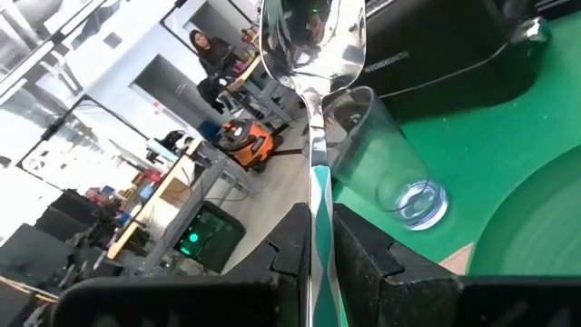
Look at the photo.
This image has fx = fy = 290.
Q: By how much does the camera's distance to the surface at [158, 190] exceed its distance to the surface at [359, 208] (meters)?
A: 2.26
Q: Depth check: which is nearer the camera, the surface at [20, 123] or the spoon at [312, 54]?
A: spoon at [312, 54]
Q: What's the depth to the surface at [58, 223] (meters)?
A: 2.81
